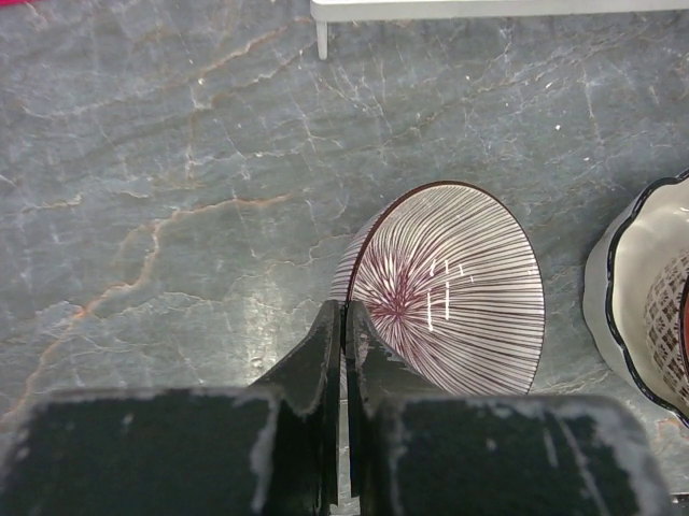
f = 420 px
Check which of point 624,28 and point 510,331 is farther from the camera. Reply in plain English.
Point 624,28, by depth.

Check which of point 436,199 and point 328,33 is farther from the camera. Reply in plain English.
Point 328,33, by depth.

Check which of point 267,278 and point 331,353 is farther from the camera. Reply in plain English.
Point 267,278, by depth.

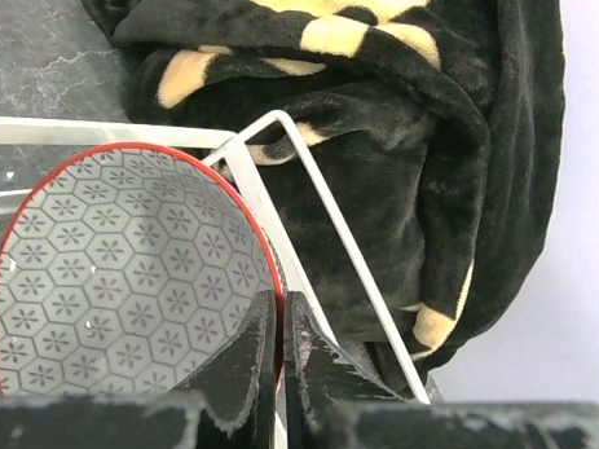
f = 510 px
Check which of point 311,8 and point 255,207 is farther from the camera. Reply in plain English.
Point 311,8, by depth.

Check which of point 489,377 and point 153,29 is farther from the camera. Reply in plain English.
Point 489,377, by depth.

Check which of point 283,171 and point 89,264 is farther from the camera. Reply in plain English.
Point 283,171, by depth.

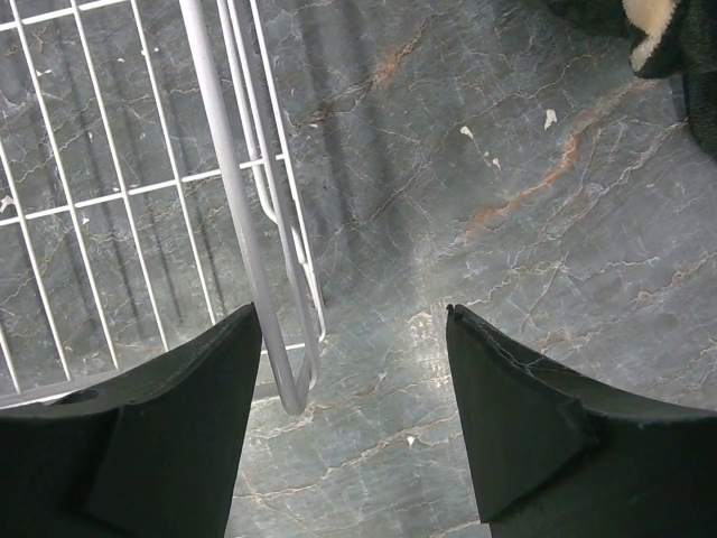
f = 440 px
Check which of point 73,309 and point 710,105 is farther from the camera. Reply in plain English.
Point 73,309, by depth.

Check which of point 319,475 and point 518,492 is farther from the camera. Reply in plain English.
Point 319,475, by depth.

